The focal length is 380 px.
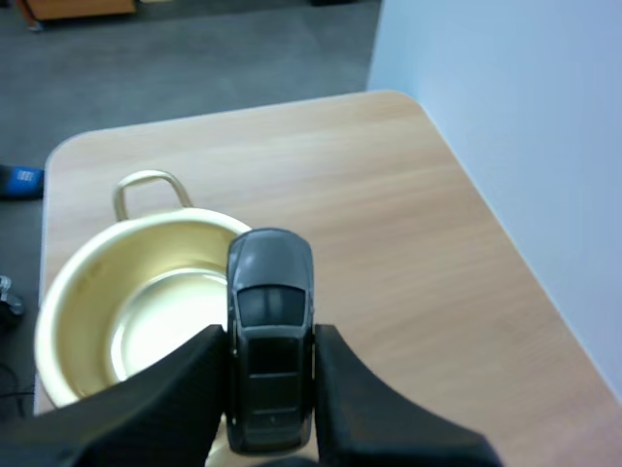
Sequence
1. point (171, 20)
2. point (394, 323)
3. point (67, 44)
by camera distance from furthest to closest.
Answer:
point (171, 20) → point (67, 44) → point (394, 323)

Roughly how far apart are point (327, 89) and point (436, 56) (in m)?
1.225

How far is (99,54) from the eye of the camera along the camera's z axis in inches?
62.82

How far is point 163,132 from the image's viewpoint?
436 mm

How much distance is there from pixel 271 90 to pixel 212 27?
0.527 m

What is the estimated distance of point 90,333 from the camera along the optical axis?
0.928 ft

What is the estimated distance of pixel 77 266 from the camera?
0.263 m

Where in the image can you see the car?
(270, 282)

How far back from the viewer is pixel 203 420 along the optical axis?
9.3 centimetres

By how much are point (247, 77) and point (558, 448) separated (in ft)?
5.313

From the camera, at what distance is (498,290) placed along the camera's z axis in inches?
14.30

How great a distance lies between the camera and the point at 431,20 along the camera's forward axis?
0.435 metres

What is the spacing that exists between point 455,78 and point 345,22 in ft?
5.596

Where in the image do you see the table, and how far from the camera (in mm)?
(389, 224), 394 mm

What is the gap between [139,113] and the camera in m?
1.436

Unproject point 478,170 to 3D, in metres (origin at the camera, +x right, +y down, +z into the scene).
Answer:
(0.186, -0.075, 0.422)

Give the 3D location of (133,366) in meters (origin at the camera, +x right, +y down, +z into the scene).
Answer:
(-0.142, 0.102, 0.295)

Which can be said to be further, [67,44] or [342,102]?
[67,44]

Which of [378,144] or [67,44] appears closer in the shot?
[378,144]
